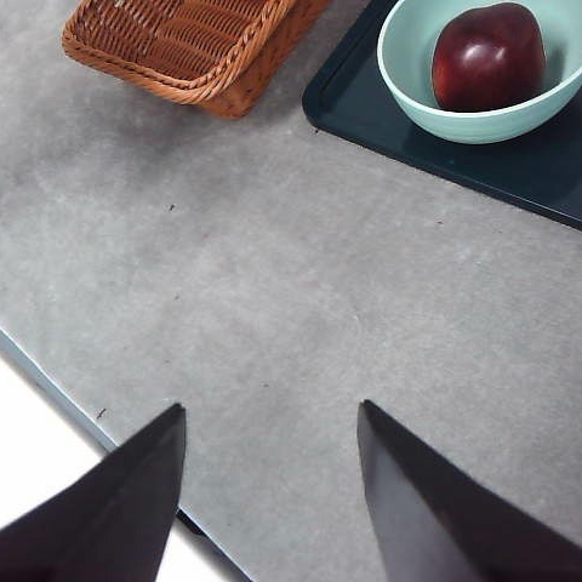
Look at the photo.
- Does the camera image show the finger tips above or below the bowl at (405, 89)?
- Below
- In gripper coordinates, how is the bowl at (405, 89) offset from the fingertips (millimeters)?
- Right 82 mm, up 65 mm, forward 248 mm
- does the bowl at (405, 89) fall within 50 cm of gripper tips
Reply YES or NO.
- YES
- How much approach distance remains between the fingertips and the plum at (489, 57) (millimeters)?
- 213 mm
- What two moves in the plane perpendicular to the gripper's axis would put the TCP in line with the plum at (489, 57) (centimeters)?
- Right 11.7 cm, up 8.1 cm
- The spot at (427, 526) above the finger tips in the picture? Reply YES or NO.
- NO
